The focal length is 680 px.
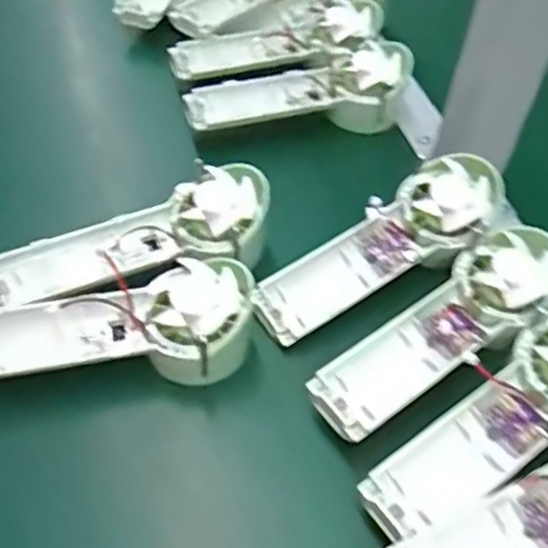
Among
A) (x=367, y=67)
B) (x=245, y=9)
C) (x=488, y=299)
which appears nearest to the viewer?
(x=488, y=299)

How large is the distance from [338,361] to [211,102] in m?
0.242

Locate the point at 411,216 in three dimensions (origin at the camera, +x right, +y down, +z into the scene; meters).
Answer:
(0.091, -0.038, 0.448)

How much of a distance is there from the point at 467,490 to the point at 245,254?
189 millimetres

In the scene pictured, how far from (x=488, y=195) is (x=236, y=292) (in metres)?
0.177

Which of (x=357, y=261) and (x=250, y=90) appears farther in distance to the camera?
(x=250, y=90)

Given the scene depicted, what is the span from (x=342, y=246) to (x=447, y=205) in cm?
7.2

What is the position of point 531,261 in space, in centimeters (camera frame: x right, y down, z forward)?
(15.6, -0.8, 40.6)

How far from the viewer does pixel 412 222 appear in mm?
447

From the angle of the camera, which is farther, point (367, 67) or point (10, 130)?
point (10, 130)

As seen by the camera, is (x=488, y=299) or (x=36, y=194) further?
(x=36, y=194)

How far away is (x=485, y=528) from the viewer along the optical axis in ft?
1.055

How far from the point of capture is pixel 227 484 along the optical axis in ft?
1.302

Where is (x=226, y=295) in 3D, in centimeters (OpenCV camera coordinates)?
(-2.7, 1.2, 38.5)

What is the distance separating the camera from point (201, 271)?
395mm

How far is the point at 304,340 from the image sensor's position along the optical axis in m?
0.409

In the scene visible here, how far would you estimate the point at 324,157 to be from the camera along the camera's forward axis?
551 mm

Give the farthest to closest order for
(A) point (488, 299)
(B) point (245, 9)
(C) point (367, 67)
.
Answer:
(B) point (245, 9) > (C) point (367, 67) > (A) point (488, 299)

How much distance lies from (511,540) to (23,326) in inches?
10.93

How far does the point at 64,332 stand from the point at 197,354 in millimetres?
76

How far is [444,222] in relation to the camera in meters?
0.432

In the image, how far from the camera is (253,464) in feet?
1.300

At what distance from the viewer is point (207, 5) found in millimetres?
582
